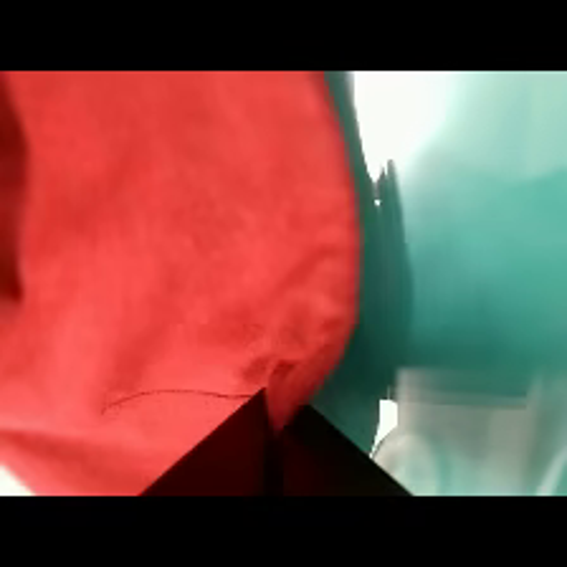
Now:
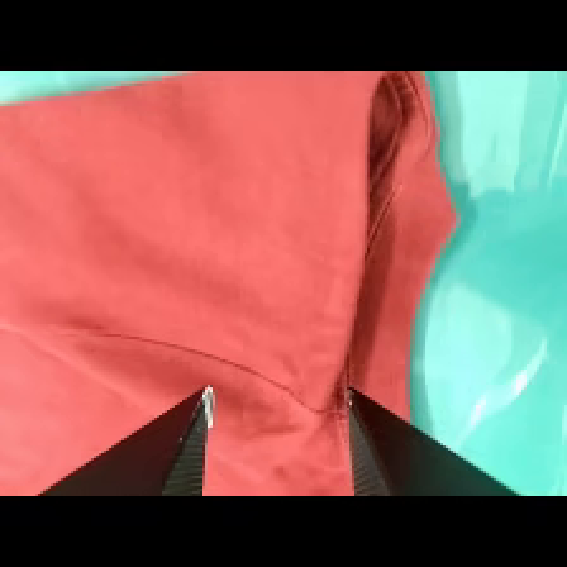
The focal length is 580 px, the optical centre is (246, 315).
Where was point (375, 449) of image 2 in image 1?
on the gripper
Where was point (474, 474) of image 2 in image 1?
on the gripper
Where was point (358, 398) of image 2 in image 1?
on the gripper
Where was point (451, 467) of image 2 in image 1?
on the gripper
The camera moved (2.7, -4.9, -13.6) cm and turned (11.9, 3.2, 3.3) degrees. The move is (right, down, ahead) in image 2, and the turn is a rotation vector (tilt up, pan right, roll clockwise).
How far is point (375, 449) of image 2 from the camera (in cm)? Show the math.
In image 1: it moves with the camera, so can't triangulate
Depth: about 13.0 cm
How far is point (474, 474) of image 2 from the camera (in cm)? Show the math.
In image 1: it moves with the camera, so can't triangulate
Depth: about 11.1 cm
